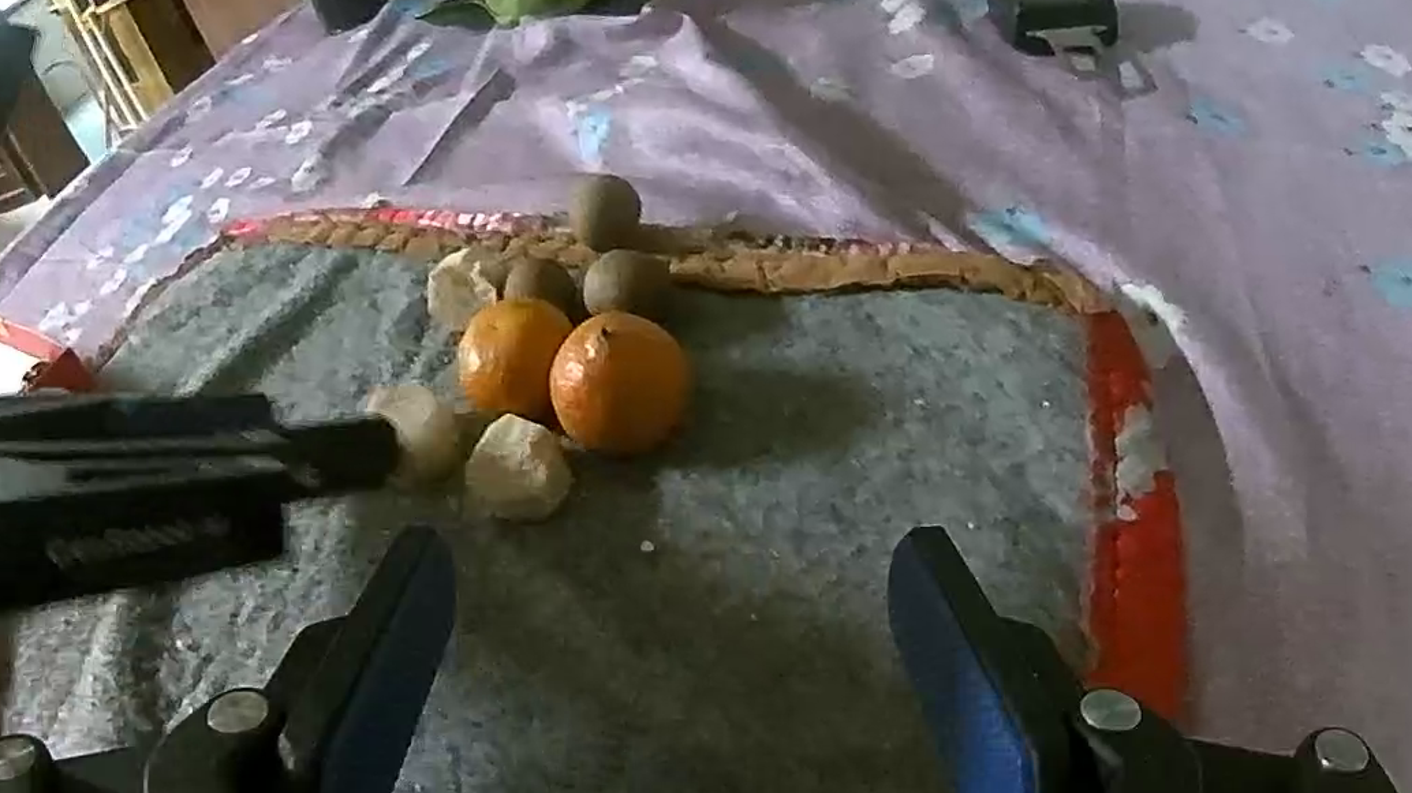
Can I get the width of the orange at (617, 373), in centimeters? Just the number.
Answer:
3.4
So how far away from us is the orange at (617, 373) in this picture, in centimeters? Just the number.
Answer:
19.5
distance from camera to the purple flowered cloth at (1330, 231), in centimeters? Just the number.
Answer:
19.6
